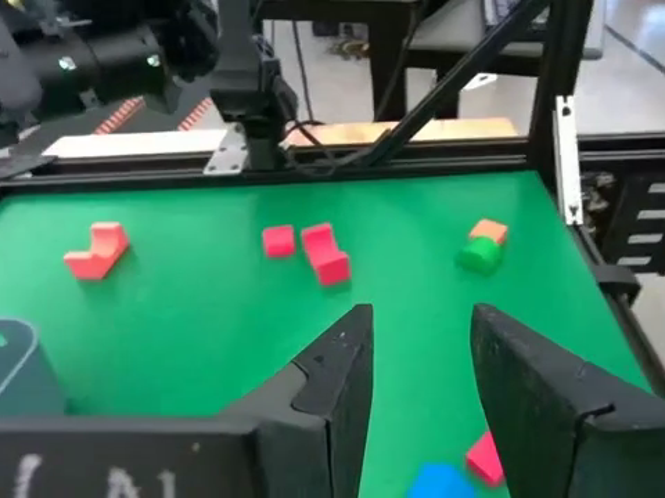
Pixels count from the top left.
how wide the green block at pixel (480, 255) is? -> around 1.5 inches
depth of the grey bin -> around 11.4 inches
